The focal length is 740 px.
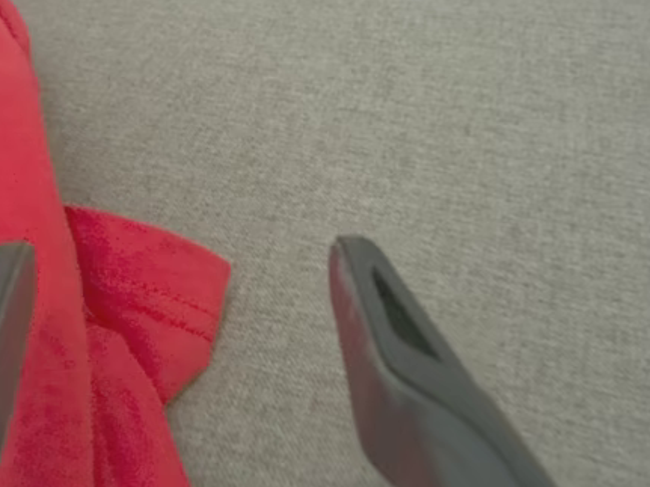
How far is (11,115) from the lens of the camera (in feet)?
0.448

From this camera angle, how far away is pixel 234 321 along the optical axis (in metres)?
0.160

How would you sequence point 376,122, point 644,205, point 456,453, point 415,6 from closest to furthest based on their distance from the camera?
point 456,453 < point 644,205 < point 376,122 < point 415,6

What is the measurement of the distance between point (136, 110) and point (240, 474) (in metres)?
0.117

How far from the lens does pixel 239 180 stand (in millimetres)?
189

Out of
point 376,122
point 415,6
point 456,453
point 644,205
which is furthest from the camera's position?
point 415,6

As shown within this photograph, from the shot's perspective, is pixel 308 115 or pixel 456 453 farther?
pixel 308 115

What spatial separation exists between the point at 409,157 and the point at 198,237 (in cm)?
5.9

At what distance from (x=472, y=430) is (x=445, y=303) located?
85 mm

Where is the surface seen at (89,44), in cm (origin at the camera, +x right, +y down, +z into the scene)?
(-7.9, -6.8, 23.5)

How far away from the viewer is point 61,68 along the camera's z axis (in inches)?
8.87

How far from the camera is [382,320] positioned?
0.306 feet

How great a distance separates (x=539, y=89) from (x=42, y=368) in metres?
0.159

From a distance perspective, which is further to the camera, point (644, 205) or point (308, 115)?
point (308, 115)

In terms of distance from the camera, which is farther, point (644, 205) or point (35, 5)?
point (35, 5)

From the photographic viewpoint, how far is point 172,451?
129 mm

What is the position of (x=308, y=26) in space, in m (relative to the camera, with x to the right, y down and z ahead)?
(-0.006, -0.072, 0.241)

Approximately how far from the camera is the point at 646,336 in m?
0.158

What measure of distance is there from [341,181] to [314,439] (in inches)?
2.80

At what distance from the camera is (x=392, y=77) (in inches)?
8.60

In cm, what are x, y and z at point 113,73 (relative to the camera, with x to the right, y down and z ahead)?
(-6.7, -5.5, 22.3)

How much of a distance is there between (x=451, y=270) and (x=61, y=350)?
90 millimetres

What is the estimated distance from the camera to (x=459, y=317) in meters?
0.161
